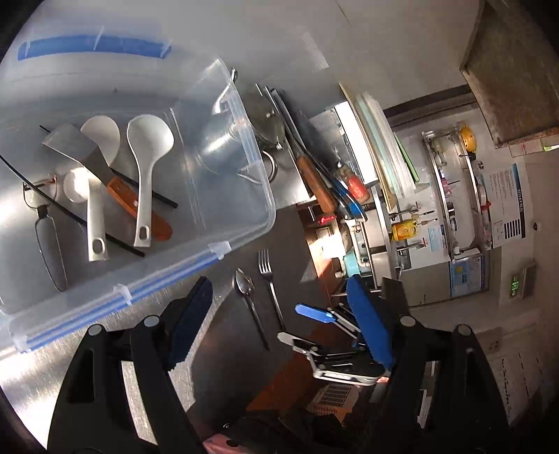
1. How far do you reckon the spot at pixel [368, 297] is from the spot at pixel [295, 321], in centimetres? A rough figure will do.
Approximately 42 centimetres.
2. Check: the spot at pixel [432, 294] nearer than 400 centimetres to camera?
yes
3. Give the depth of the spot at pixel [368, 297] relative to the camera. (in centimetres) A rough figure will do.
Close to 9 centimetres.
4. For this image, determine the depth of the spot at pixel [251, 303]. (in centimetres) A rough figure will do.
Roughly 38 centimetres.
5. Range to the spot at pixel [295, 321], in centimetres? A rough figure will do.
Estimated at 46 centimetres.
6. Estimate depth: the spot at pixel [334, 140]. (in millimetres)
The camera is 527 millimetres from the spot at pixel [334, 140].
